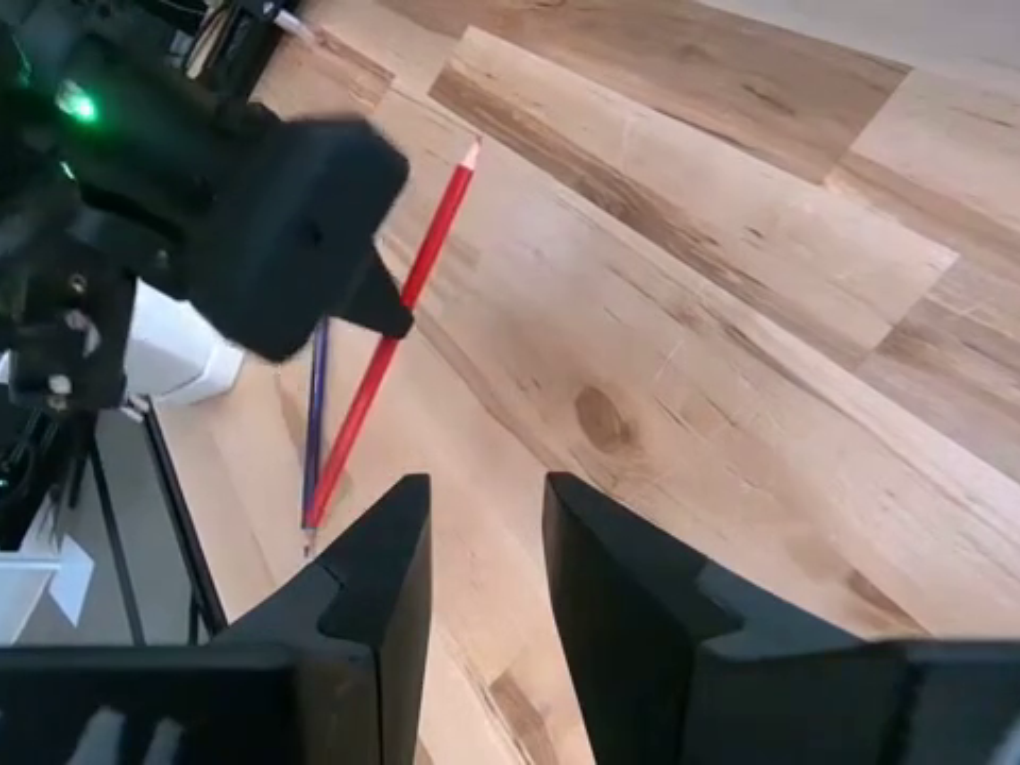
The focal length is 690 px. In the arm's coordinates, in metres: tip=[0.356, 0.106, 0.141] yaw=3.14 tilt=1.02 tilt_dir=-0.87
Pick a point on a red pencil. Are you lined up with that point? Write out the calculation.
Red pencil: at (455, 190)
Where the gripper would land, going straight down: (828, 565)
Gap right in the image ≈ -0.072 m
Gap up in the image ≈ 0.129 m
Image right, in the arm's axes = (cos(yaw), sin(yaw)) = (cos(3.14), sin(3.14)) = (-1.000, 0.002)
Image up, in the arm's axes = (-sin(yaw), cos(yaw)) = (-0.002, -1.000)
Move = gap right · image right + gap up · image up = -0.072 · (-1.000, 0.002) + 0.129 · (-0.002, -1.000) = (0.072, -0.129) m
Goal = tip + move = (0.356, 0.106) + (0.072, -0.129) = (0.428, -0.023) m
Distance to move = √(0.072² + (-0.129)²) = 0.148 m
Lined up (within 0.02 m)? 0.148 ≥ 0.02, so no
